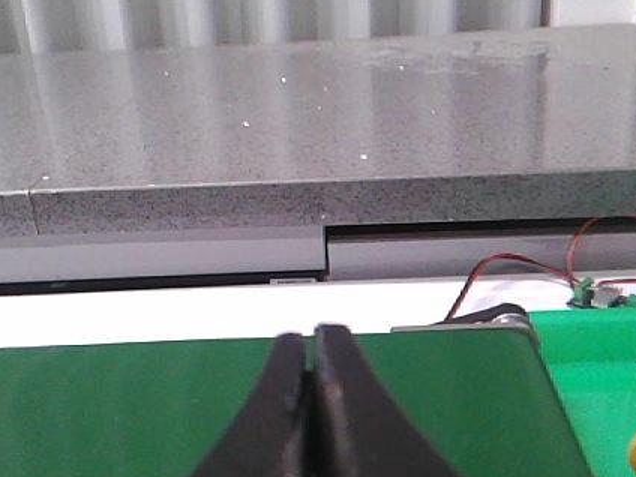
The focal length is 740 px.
1. What's the depth of pixel (219, 233) in this frame? Use centimeters. A rough figure will do. Number only.
58
2. Depth estimate for pixel (228, 5), please. Use centimeters. A rough figure will do. Number only.
100
3. So how far away from us is pixel (371, 431) in this picture? Use centimeters. A rough figure will do. Number only.
8
4. In this picture, how far from the camera is pixel (81, 27)? Use centimeters. A rough figure will do. Number only.
102
5. Pick the nearer of pixel (255, 420) and pixel (545, 252).
pixel (255, 420)
